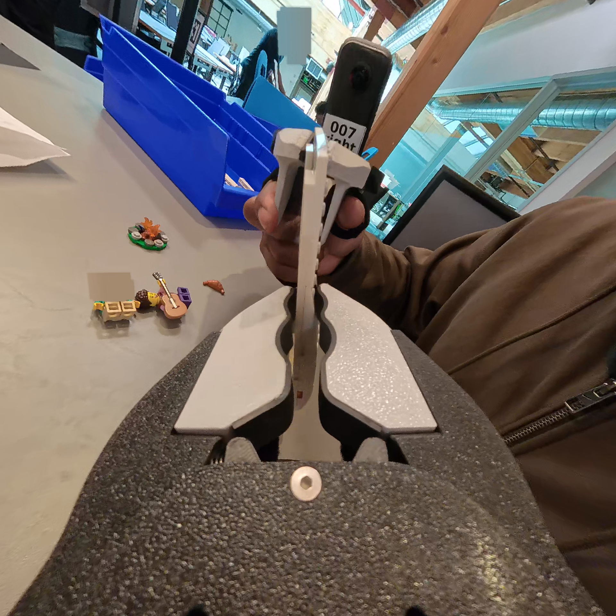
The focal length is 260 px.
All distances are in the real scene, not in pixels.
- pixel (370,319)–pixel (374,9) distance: 268 inches
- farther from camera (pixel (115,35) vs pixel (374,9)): pixel (374,9)
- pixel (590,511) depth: 6 inches
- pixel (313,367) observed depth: 5 inches
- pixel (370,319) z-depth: 4 inches
